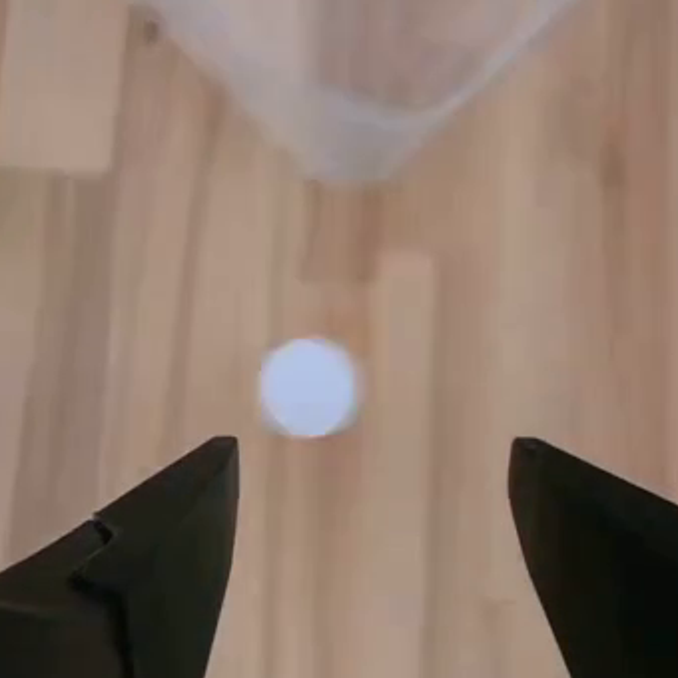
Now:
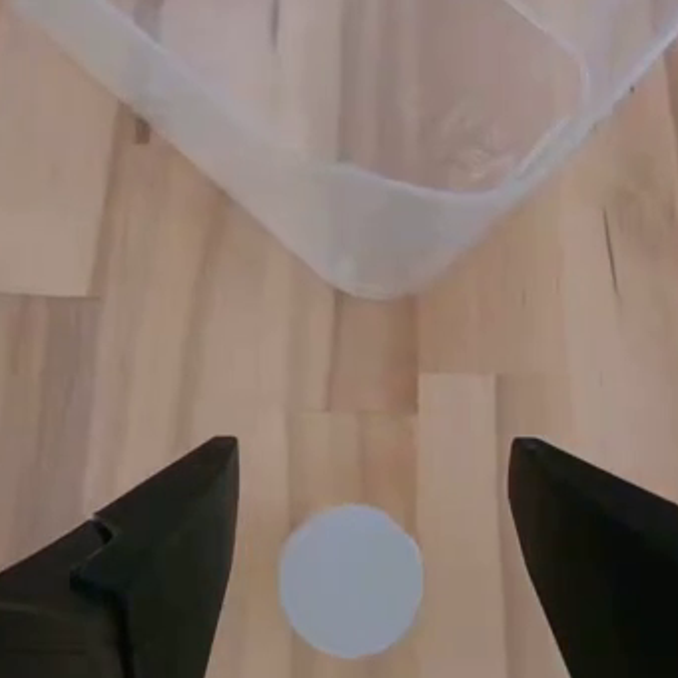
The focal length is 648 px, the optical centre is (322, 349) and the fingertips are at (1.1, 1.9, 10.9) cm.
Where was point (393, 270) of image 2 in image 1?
[358, 168]
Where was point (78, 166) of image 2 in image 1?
[97, 61]
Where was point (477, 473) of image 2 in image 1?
[419, 338]
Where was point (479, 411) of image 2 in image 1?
[425, 285]
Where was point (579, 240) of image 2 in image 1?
[516, 141]
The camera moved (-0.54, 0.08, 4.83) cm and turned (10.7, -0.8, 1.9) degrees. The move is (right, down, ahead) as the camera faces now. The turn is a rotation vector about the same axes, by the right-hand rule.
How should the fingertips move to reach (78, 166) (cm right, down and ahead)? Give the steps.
In image 1: (97, 61)
Lens distortion: small
Without the rotation = (97, 61) rotated by (-10.7, 0.8, -1.9) degrees = (113, 204)
Disparity in y = 204 - 166 = 38 px
Pixels from centre = 204 - 349 = -145 px
Depth = (focal length × move down - pixels from centre × move ahead) / disparity = (648 × 0.08 - (-145) × 4.83) / 38 = (51.84 - (-700.35)) / 38 = 752.19 / 38 = 19.8 cm
Right of the camera = (x - centre x) × depth / focal length = (78 - 322) × 19.8 / 648 = -7.5 cm
Down from the camera = (y - centre y) × depth / focal length = (166 - 349) × 19.8 / 648 = -5.6 cm
From the fingertips = (right, down, depth) - fingertips = (-7.5, -5.6, 19.8) - (1.1, 1.9, 10.9) = (-8.6, -7.5, 8.9) cm
Would the fingertips close on that exact spot? no
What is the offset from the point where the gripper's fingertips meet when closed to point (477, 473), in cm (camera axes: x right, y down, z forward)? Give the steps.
In image 1: (419, 338)
Lens distortion: small
Without the rotation = (419, 338) rotated by (-10.7, 0.8, -1.9) degrees = (431, 457)
Disparity in x = 431 - 477 = -46 px
Pixels from centre = 431 - 322 = 109 px
Depth = (focal length × move right - pixels from centre × move ahead) / disparity = (648 × (-0.54) - 109 × 4.83) / (-46) = (-349.92 - 526.47) / (-46) = -876.39 / (-46) = 19.1 cm
Right of the camera = (x - centre x) × depth / focal length = (477 - 322) × 19.1 / 648 = 4.6 cm
Down from the camera = (y - centre y) × depth / focal length = (473 - 349) × 19.1 / 648 = 3.7 cm
From the fingertips = (right, down, depth) - fingertips = (4.6, 3.7, 19.1) - (1.1, 1.9, 10.9) = (3.5, 1.8, 8.2) cm
Would the fingertips close on that exact spot? no
